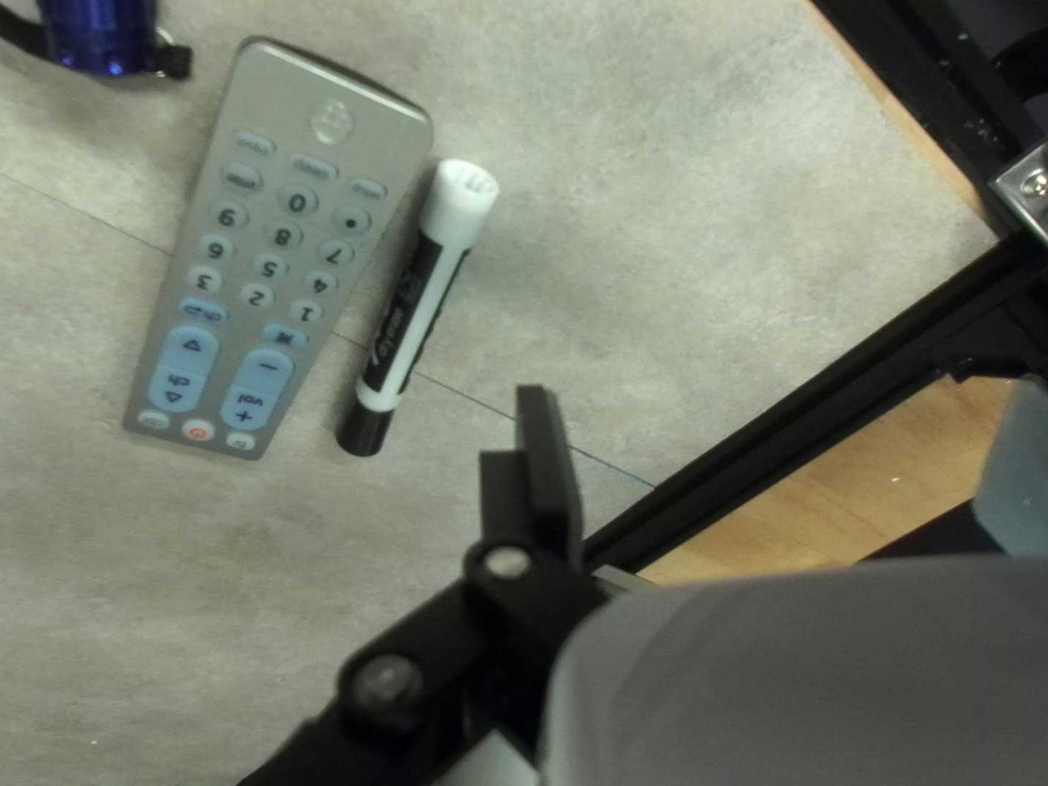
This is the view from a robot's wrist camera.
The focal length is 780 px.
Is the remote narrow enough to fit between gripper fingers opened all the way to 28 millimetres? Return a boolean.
false
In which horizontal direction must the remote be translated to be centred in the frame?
right
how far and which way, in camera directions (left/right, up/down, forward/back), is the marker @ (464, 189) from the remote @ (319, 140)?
34 millimetres right, 5 millimetres down and 27 millimetres forward
